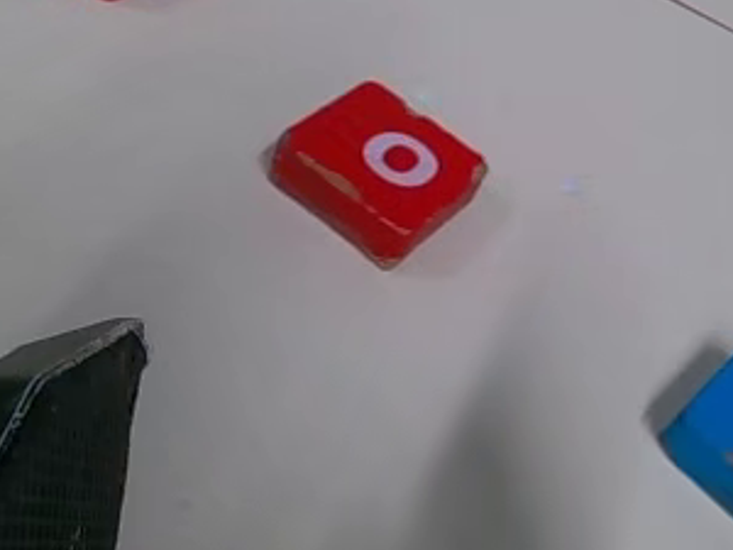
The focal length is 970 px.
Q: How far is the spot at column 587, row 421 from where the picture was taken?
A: Roughly 17.3 cm from the viewpoint.
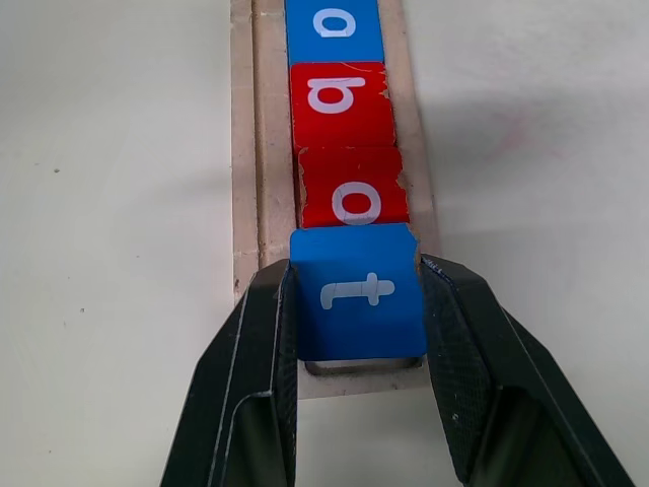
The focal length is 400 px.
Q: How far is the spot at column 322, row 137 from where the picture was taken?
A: Roughly 12.9 cm from the viewpoint.
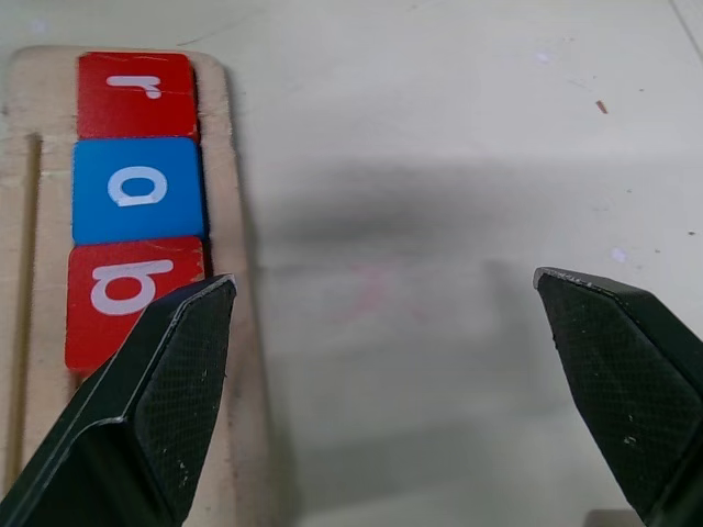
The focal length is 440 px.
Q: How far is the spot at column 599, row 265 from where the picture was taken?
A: Roughly 15.8 cm from the viewpoint.
